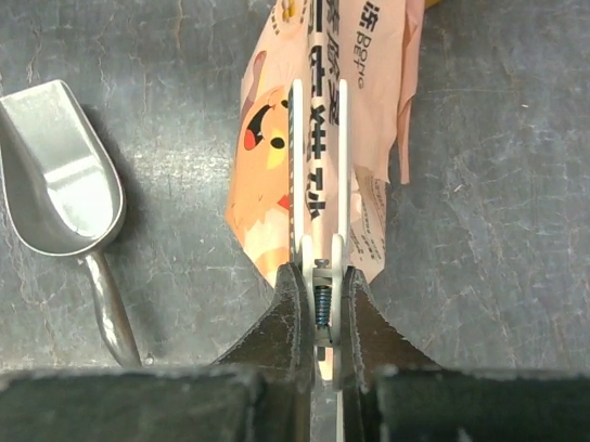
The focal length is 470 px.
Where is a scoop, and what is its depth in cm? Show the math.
Pixel: (61, 180)
Endpoints: (30, 87), (112, 356)
Size in the image = sqrt((112 - 30)^2 + (356 - 87)^2) = 281 px
Physical size ≈ 21.7 cm
Depth = focal length * physical size / size in the image = 470 * 21.7 / 281 = 36.3 cm
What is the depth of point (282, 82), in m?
0.29
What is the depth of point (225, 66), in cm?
41.0
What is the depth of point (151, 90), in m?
0.40
